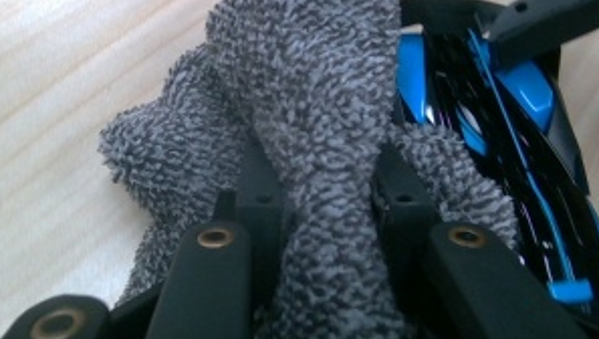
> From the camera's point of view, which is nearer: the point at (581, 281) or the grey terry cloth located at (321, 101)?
grey terry cloth located at (321, 101)
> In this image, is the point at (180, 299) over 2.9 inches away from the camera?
No
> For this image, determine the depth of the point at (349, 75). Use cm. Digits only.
7.7
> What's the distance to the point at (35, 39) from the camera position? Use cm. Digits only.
13.3
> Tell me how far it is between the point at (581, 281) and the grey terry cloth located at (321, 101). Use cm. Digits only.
8.1
